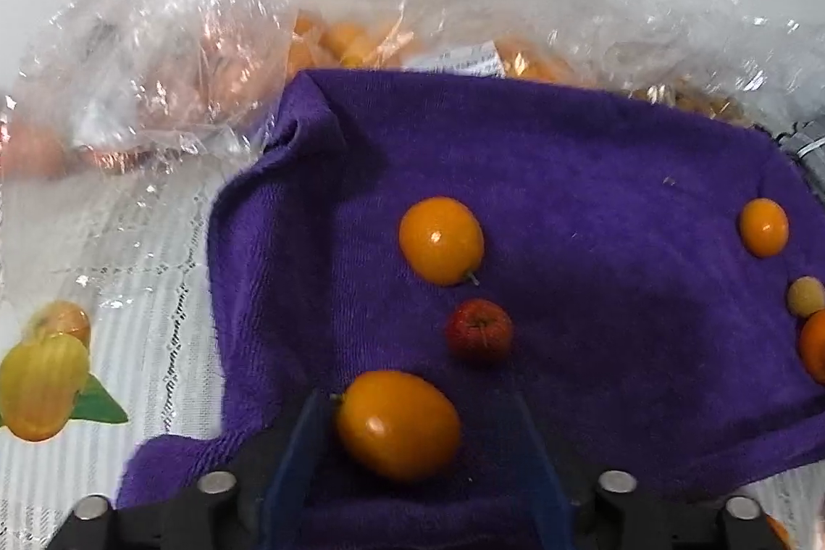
**Question:** If a horizontal line swept up the image from its bottom edge, which would it touch first, the oval orange fruit at (398, 424) or the small red fruit at (480, 330)?
**Answer:** the oval orange fruit

**Question:** In standard image coordinates, where y grows downward, which of the small red fruit at (480, 330) or the oval orange fruit at (398, 424) has the smaller y value?
**Answer:** the small red fruit

**Question:** With the camera turning rightward, would whatever is at the centre of the current view leave the shot earlier or later than the purple towel at (605, 185)?
**Answer:** earlier

